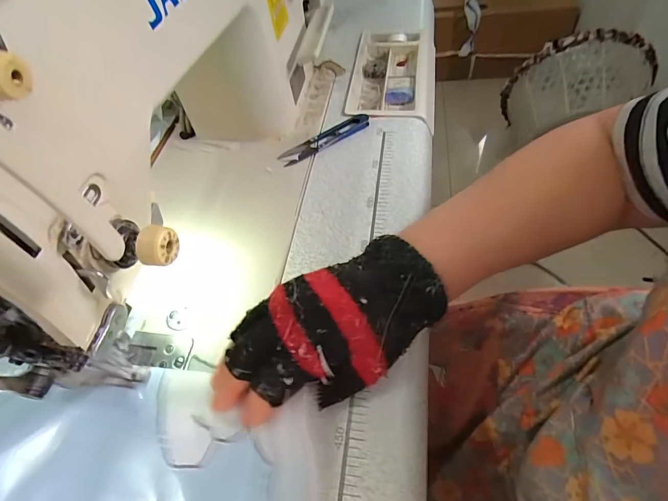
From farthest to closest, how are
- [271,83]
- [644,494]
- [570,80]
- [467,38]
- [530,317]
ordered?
[467,38] → [570,80] → [530,317] → [271,83] → [644,494]

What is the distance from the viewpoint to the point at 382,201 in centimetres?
36.1

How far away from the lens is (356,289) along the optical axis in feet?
0.788

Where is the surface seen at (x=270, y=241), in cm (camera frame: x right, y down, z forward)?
(-5.6, -0.8, 34.4)

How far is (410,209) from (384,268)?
116 millimetres

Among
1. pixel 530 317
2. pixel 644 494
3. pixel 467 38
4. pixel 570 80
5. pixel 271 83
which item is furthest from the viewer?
pixel 467 38

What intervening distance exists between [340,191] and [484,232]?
0.147 meters

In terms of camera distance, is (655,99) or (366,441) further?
(655,99)

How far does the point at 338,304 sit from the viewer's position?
230 millimetres

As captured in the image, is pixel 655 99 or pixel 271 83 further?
pixel 271 83

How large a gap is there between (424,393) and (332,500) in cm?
8.7

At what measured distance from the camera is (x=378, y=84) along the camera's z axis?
477mm

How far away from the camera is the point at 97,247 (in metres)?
0.186

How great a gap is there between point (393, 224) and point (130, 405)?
0.244 meters

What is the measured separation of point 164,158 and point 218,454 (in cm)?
31.5

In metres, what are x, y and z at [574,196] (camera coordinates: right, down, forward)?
(0.171, -0.038, 0.277)

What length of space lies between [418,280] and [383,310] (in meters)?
0.032

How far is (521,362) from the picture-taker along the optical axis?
0.387 m

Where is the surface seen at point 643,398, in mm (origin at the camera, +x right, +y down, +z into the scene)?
(178, 85, 224)

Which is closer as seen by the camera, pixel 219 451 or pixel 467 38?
pixel 219 451

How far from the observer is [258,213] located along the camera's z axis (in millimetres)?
363

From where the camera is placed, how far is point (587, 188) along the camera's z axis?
10.96 inches

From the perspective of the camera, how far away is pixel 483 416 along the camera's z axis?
401mm
